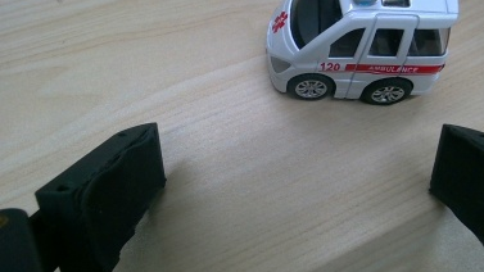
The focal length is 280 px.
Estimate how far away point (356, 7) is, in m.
0.080
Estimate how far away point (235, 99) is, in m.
0.112
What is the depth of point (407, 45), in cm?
8.5
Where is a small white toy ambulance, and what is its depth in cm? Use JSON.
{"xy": [365, 18], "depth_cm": 8.0}
